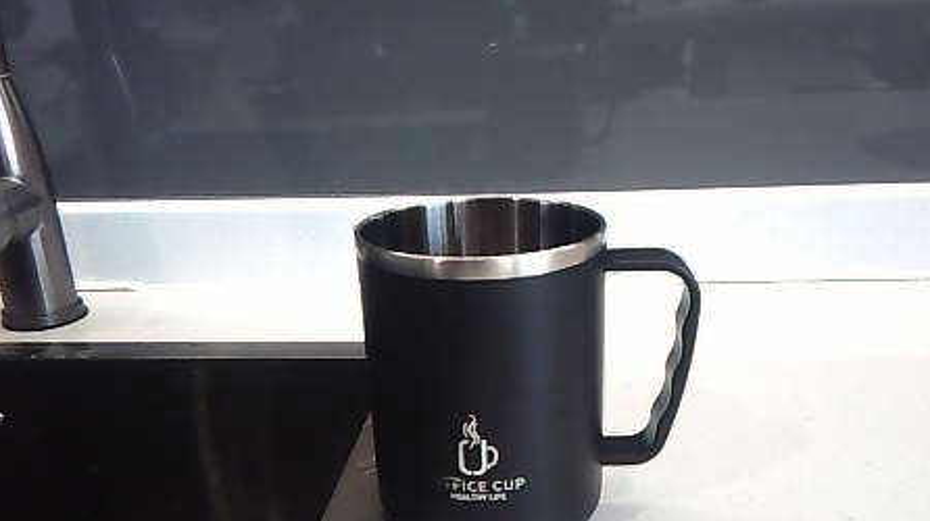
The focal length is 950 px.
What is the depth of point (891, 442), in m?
0.397
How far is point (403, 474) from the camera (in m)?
0.324
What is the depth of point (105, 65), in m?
0.592
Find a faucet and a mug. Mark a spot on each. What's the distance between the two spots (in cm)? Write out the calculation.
Faucet: at (9, 167), depth: about 53.7 cm
Mug: at (484, 384), depth: about 29.6 cm
Difference in the image plane: about 29.3 cm
Depth difference = 53.7 - 29.6 = 24.1 cm
Straight-line distance = sqrt(difference in the image plane^2 + depth difference^2) = sqrt(29.3^2 + 24.1^2) = 37.9 cm
